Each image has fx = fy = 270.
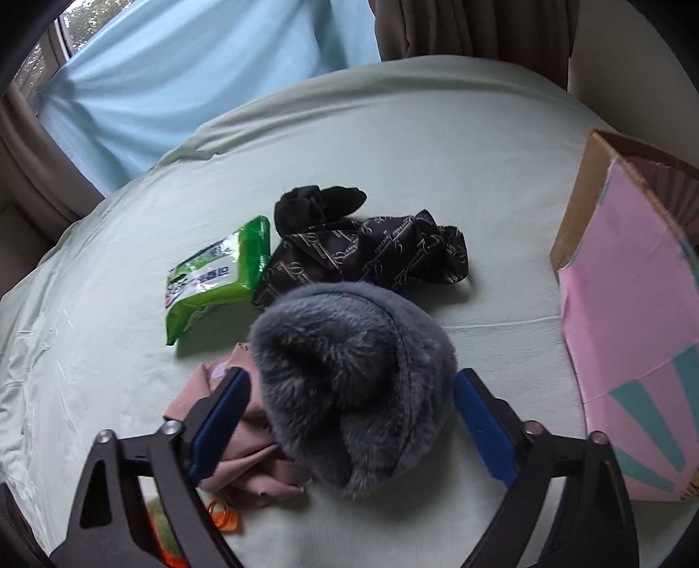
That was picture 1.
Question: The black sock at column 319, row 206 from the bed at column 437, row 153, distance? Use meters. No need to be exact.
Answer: 0.14

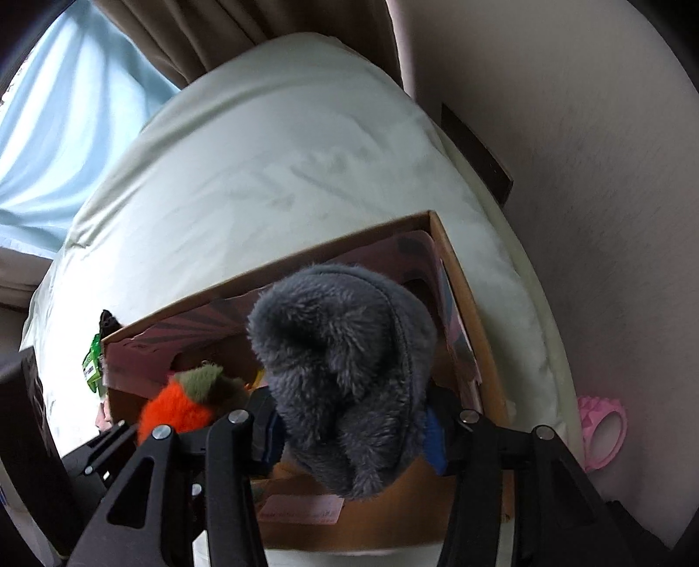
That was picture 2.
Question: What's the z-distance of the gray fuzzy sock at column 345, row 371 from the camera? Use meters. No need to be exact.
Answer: 0.08

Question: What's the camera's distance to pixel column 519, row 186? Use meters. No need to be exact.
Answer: 0.37

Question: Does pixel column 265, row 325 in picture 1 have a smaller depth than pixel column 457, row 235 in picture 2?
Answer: yes

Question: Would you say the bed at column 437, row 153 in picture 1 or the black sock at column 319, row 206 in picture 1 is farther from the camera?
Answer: bed

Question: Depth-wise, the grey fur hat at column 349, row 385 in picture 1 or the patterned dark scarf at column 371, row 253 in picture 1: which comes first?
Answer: grey fur hat

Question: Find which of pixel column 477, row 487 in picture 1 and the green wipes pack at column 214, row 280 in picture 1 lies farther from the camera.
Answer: green wipes pack at column 214, row 280 in picture 1

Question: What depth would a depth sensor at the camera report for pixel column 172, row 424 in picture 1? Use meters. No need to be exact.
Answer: 0.07

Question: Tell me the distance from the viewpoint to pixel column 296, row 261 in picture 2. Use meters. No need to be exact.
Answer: 0.13

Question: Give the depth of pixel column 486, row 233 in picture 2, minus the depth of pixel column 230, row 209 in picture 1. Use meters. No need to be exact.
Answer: -0.06

